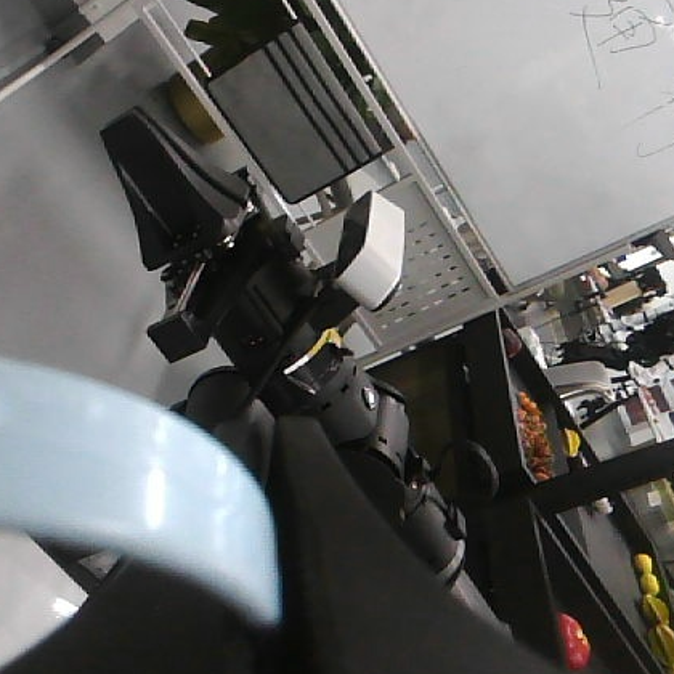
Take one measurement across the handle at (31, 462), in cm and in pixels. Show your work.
Physical span ~ 1.3 cm
Edge pixels: (16, 531), (52, 370)
Span in pixels = sqrt((52 - 16)**2 + (531 - 370)**2) = 165 px
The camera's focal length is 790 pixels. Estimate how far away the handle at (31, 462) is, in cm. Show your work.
Depth = focal length * physical span / span in pixels = 790 * 1.3 / 165 = 6.2 cm
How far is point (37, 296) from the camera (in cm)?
177.0
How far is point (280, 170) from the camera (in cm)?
207.7
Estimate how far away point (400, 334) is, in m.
2.288
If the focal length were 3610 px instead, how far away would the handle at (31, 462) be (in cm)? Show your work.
Depth = focal length * physical span / span in pixels = 3610 * 1.3 / 165 = 28.4 cm
